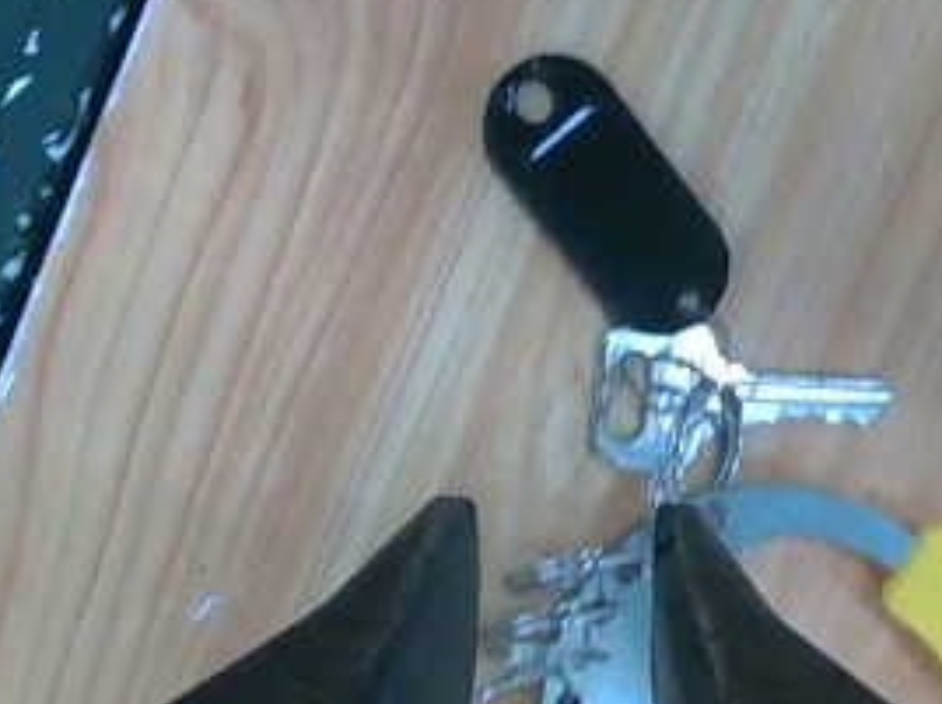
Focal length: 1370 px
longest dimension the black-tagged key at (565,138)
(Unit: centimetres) 4.9
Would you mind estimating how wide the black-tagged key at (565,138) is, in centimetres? 2.1
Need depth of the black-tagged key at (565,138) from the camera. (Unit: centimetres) 20.6
